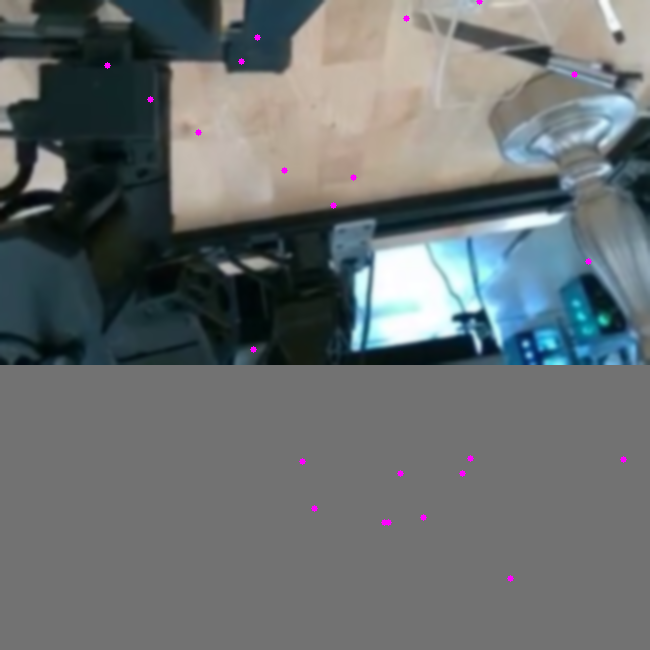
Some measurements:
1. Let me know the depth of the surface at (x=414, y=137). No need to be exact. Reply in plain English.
Looks like 0.60 m.
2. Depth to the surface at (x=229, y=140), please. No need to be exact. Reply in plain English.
It's about 0.55 m away.
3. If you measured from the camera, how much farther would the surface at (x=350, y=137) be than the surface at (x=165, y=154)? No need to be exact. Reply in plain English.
Looks like 0.26 m.
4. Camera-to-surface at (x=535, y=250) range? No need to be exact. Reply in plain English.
It's 3.84 m away.
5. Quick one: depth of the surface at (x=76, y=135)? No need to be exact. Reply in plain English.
Approximately 0.27 m.
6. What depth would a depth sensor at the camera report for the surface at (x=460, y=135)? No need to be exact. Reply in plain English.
It's roughly 0.62 m from the lens.
